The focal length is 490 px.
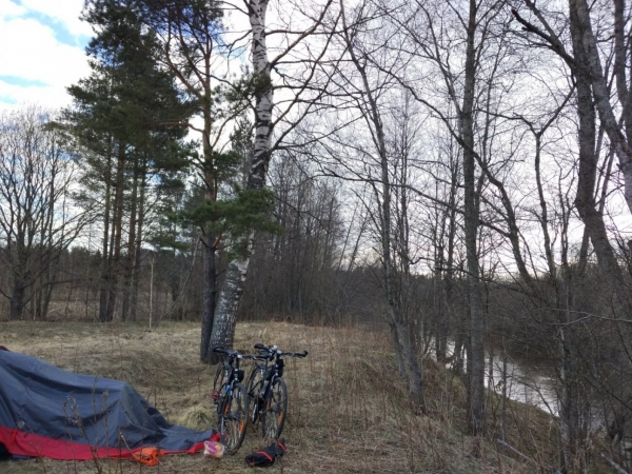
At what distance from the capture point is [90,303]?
26688mm

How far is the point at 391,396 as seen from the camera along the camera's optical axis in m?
7.11

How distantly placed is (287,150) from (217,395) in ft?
16.6

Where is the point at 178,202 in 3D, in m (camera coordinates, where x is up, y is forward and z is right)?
(1.32, 19.08, -5.32)

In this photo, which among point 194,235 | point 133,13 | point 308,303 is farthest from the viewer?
point 308,303

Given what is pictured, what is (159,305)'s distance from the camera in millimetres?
25578

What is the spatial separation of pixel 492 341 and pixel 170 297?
83.4 ft

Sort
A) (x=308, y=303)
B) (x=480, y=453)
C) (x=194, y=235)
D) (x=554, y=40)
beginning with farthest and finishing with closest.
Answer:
(x=308, y=303), (x=194, y=235), (x=554, y=40), (x=480, y=453)

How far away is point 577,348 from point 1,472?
5766mm

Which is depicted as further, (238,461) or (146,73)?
(146,73)

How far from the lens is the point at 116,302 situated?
2175 cm

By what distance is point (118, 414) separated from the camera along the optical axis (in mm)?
4801

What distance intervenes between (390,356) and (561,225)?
5164 millimetres

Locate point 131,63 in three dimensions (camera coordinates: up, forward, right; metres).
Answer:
(3.30, 9.41, -3.53)

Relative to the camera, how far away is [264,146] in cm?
903

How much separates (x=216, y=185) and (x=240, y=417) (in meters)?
5.30

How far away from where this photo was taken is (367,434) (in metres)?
5.26

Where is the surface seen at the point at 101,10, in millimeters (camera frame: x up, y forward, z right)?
(4074, 8852, -3847)

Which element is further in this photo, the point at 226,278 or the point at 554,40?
the point at 226,278

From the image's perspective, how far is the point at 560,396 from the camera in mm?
5535

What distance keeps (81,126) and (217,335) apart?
22.6 feet

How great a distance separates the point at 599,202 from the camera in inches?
225

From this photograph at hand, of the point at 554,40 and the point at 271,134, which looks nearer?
the point at 554,40
